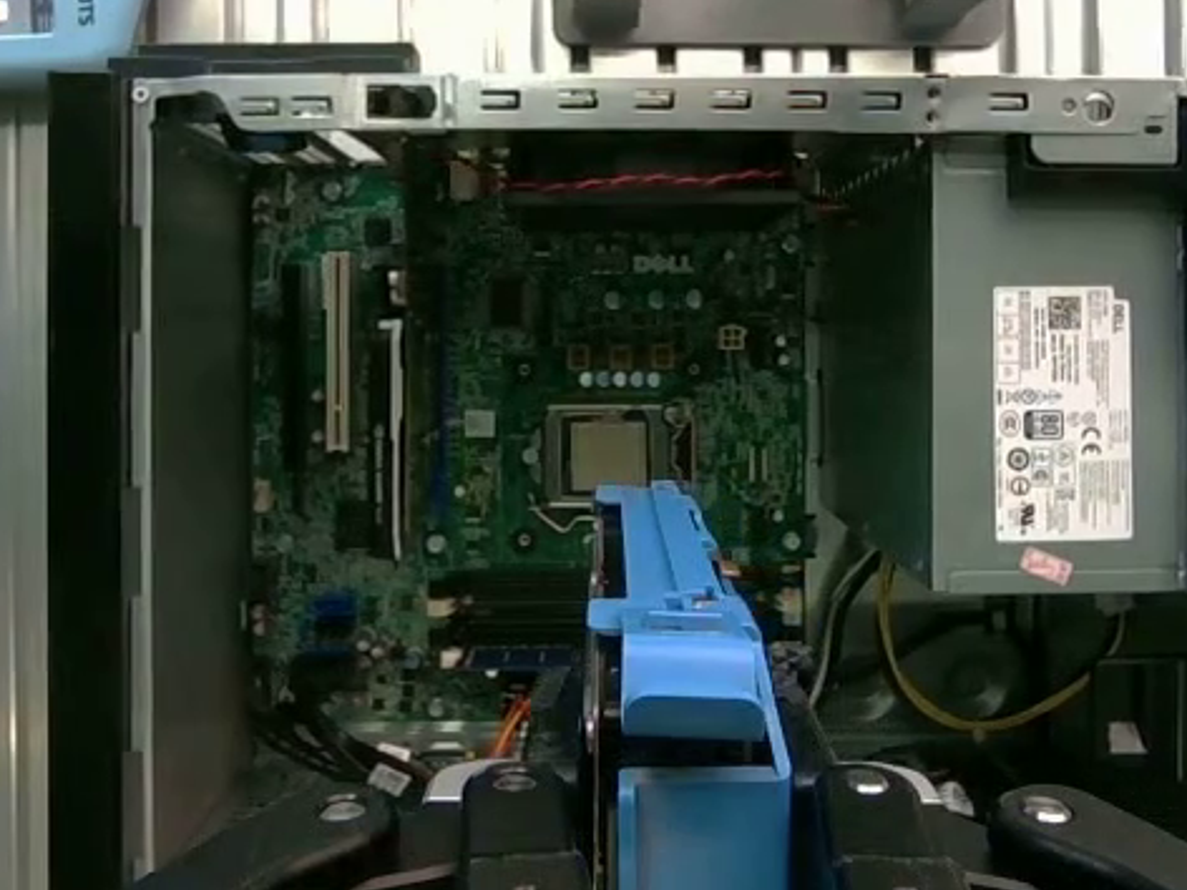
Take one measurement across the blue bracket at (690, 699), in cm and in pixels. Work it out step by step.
Actual size ≈ 2.1 cm
Edges: (621, 707), (771, 691)
Apparent size = √((771 - 621)² + (707 - 691)²) = 151 px
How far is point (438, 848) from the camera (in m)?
0.109
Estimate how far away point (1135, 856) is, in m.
0.100
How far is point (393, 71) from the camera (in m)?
0.294
